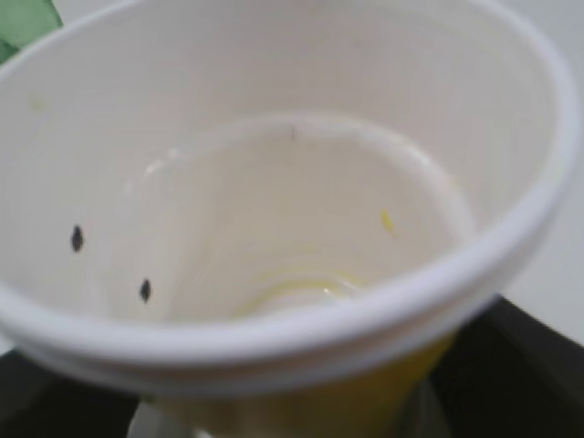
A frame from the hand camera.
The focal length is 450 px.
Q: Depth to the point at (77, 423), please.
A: 7.6 centimeters from the camera.
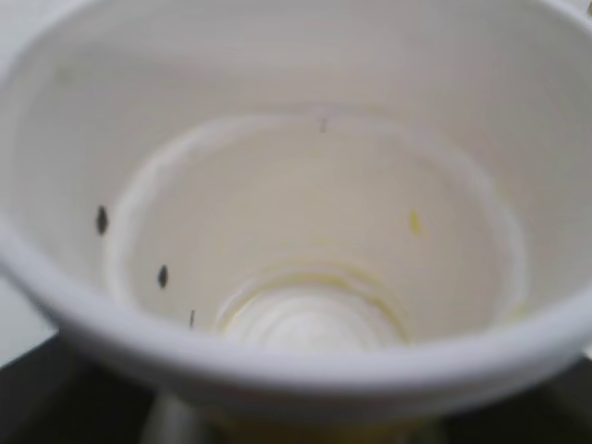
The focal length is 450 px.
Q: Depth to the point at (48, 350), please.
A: 7.9 centimeters from the camera.
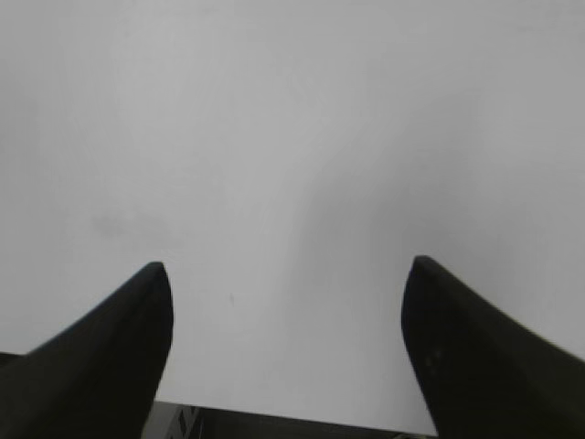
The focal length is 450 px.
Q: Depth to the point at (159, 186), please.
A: 30.1 centimeters from the camera.
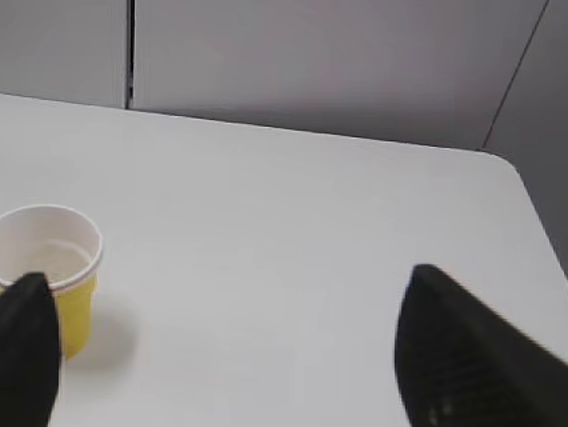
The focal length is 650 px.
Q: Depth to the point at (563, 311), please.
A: 52.0 centimeters from the camera.
